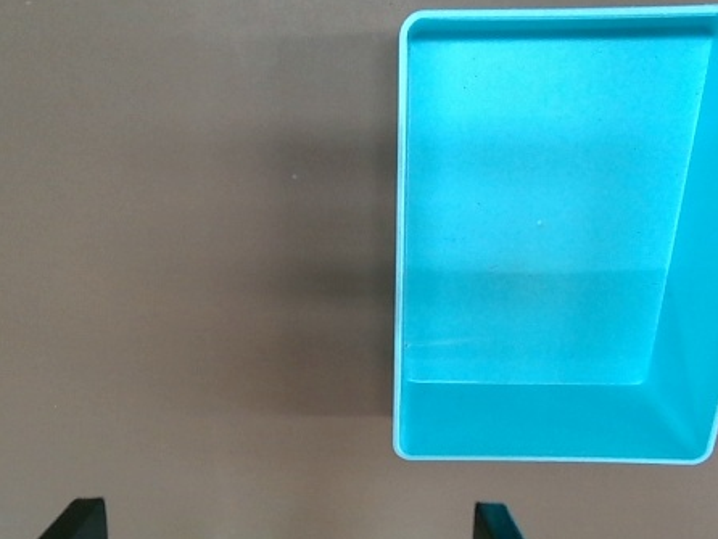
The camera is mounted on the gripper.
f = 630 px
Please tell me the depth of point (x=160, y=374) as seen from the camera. 57.4 cm
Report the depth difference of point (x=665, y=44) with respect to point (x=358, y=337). -8.8 cm
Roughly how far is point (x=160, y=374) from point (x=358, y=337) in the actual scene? 19.0 cm
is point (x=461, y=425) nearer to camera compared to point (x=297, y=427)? yes
